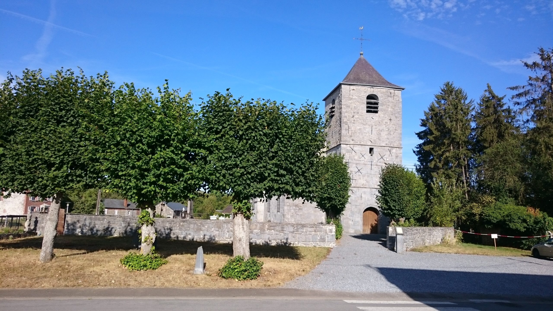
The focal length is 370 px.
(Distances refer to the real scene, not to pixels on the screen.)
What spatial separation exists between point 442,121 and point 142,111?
1239 inches

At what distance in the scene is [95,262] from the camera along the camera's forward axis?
37.7ft

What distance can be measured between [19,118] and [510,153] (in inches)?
1132

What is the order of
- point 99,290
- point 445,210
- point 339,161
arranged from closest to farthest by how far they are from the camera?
point 99,290 < point 445,210 < point 339,161

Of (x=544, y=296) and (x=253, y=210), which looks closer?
(x=544, y=296)

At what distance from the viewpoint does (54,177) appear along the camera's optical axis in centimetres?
1134

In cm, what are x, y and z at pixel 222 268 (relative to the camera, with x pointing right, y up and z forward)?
(-149, -312, 1017)

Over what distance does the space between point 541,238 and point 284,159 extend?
17.3 meters

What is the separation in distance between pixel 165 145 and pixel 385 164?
20.2 meters

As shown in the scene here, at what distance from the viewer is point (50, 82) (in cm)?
1203

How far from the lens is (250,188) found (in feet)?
35.1

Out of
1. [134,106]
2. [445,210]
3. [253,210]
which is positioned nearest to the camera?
[134,106]

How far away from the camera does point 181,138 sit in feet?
34.9

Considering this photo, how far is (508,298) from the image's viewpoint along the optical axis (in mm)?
9180

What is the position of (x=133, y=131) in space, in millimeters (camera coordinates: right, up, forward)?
(-4124, 700, 10633)

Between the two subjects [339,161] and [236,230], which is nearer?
[236,230]

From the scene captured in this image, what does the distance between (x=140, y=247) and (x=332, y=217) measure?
17.7m

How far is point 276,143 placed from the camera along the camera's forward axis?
36.3 ft

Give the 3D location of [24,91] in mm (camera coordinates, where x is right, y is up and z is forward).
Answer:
(-8054, 2064, 11812)

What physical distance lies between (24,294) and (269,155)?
6735mm

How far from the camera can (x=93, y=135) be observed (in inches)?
431

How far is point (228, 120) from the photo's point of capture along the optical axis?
11.1 m

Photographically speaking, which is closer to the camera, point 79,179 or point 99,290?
point 99,290
